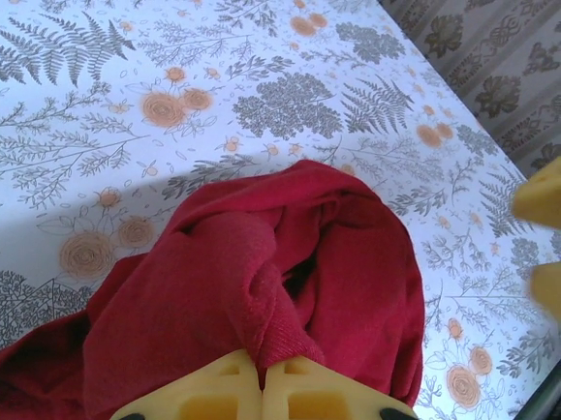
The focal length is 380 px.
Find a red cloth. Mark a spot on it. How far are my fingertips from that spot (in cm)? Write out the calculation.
Where the fingertips would meet: pixel (261, 368), depth ≈ 9.4 cm
Red cloth: pixel (291, 263), depth ≈ 24.3 cm
Ahead = object depth - fingertip depth = 24.3 - 9.4 = 14.9 cm
Right of the fingertips ≈ 2.2 cm
Down from the fingertips ≈ -1.3 cm
Distance = sqrt(ahead^2 + right^2 + down^2) = sqrt(14.9^2 + 2.2^2 + (-1.3)^2) = 15.1 cm
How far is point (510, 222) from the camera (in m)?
0.500
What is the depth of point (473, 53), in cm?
61.7
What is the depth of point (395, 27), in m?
0.636
